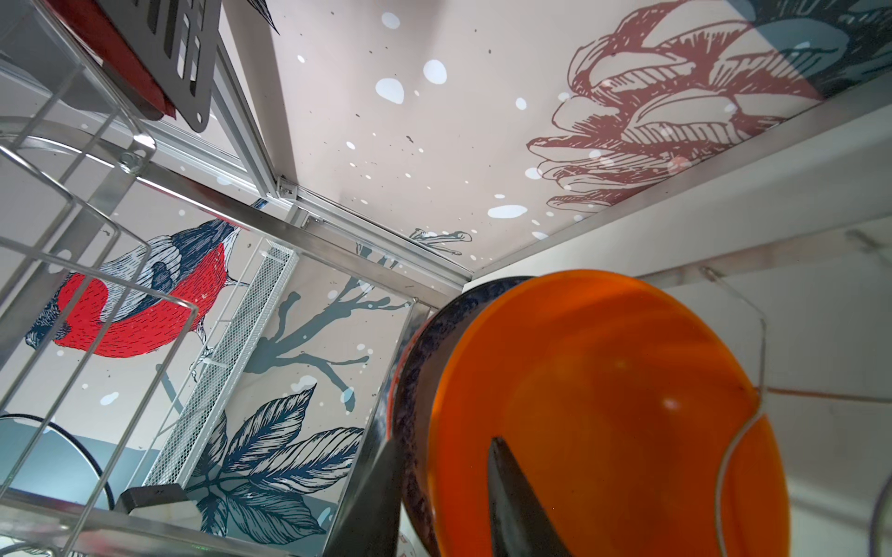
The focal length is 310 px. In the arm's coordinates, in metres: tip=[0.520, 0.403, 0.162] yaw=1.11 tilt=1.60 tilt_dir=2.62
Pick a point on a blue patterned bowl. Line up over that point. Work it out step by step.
Blue patterned bowl: pixel (462, 312)
Going straight down, the gripper lands at: (441, 453)
Gap right in the picture ~ 0.019 m
Gap up in the picture ~ 0.051 m
Picture right, in the arm's axes = (cos(yaw), sin(yaw)) = (cos(1.11), sin(1.11)) = (0.445, 0.896)
Picture up, in the arm's axes = (-sin(yaw), cos(yaw)) = (-0.896, 0.445)
Move = gap right * picture right + gap up * picture up = 0.019 * (0.445, 0.896) + 0.051 * (-0.896, 0.445) = (-0.037, 0.040) m
New position = tip + move = (0.520, 0.403) + (-0.037, 0.040) = (0.483, 0.443) m
Distance to move = sqrt((-0.037)**2 + 0.040**2) = 0.054 m
Already lined up (within 0.02 m)? 0.054 >= 0.02, so no
